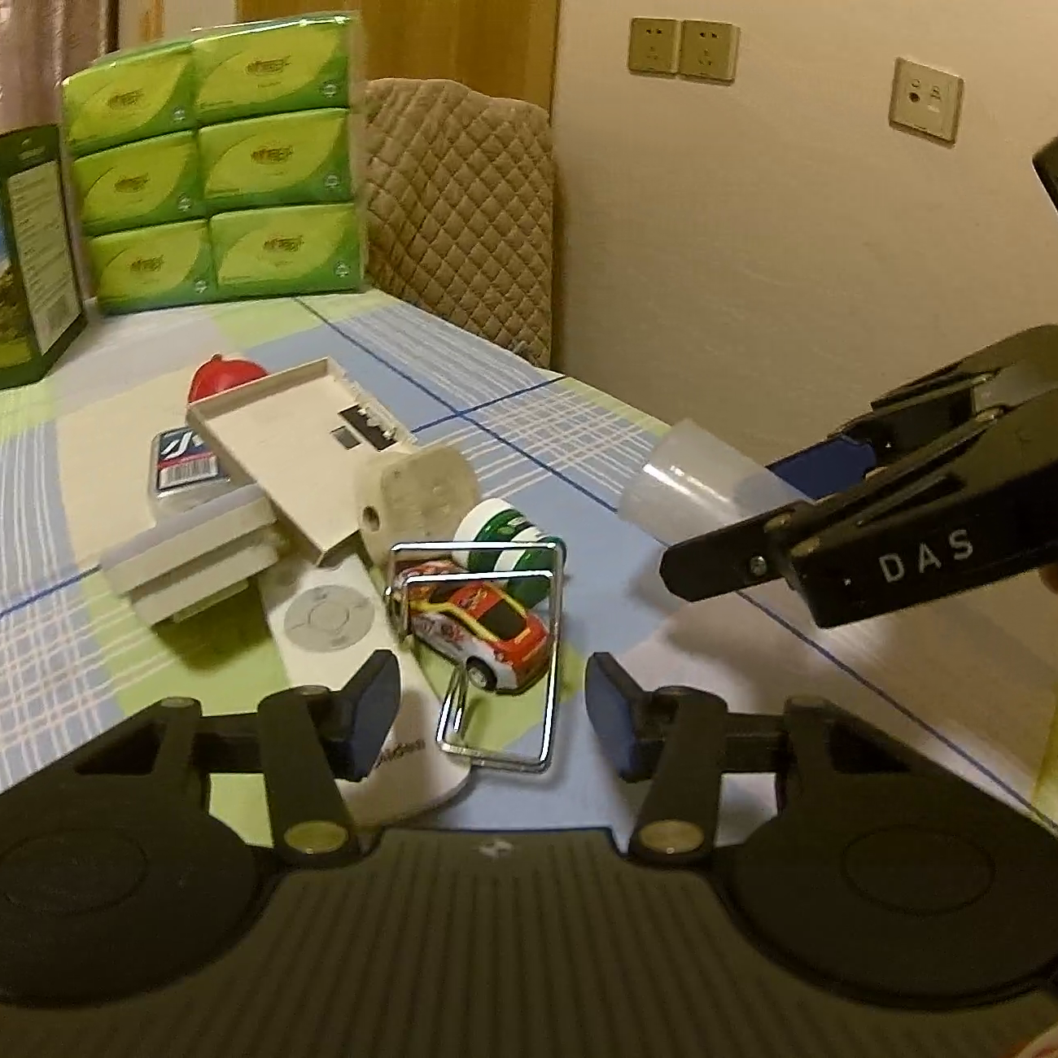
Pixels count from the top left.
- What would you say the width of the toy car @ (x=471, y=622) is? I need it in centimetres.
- Just about 2.9 centimetres.
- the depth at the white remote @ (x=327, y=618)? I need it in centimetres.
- Depth: 20.0 centimetres.
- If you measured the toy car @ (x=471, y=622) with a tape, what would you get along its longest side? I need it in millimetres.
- Looks like 50 millimetres.
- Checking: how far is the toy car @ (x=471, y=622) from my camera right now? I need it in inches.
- The camera is 7.7 inches from the toy car @ (x=471, y=622).
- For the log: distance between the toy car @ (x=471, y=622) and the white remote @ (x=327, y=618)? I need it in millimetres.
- About 50 millimetres apart.
